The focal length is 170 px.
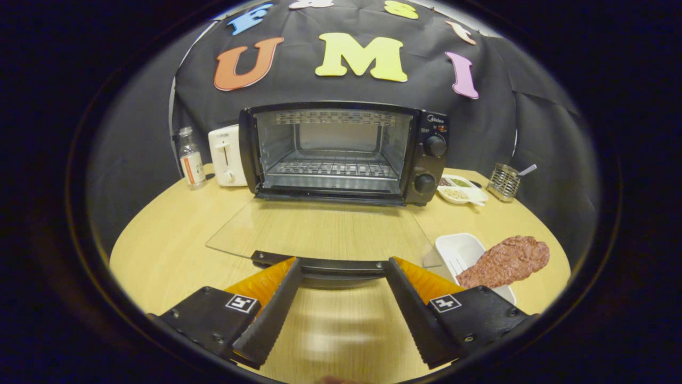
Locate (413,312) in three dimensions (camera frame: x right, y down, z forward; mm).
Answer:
(40, 79, 70)

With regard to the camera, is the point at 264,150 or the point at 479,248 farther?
the point at 264,150

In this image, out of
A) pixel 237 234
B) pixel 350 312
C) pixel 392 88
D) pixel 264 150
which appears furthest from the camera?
pixel 392 88

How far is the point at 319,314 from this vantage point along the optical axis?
0.407ft

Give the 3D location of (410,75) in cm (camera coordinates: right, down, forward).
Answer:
(25.1, -53.0, 46.4)

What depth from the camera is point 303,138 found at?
44.6cm

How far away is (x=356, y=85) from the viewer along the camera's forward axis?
0.486 metres

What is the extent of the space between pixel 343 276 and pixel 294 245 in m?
0.101

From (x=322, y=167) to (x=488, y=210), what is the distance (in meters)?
0.416

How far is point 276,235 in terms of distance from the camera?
228 millimetres

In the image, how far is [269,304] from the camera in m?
0.070

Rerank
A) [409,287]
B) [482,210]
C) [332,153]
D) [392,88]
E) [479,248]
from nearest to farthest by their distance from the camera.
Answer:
[409,287]
[479,248]
[482,210]
[332,153]
[392,88]

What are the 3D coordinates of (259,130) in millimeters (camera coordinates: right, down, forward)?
(-145, -124, 242)

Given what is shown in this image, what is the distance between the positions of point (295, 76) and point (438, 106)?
0.562 m

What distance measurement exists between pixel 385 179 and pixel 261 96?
0.556 m

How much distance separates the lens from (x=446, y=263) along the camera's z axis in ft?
0.456

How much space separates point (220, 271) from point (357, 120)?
34.9 centimetres

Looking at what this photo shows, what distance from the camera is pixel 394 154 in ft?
1.070

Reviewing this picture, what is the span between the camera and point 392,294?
151 mm

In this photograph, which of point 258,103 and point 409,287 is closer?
point 409,287

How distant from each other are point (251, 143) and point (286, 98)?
38.9 cm

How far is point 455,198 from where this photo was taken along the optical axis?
326 mm
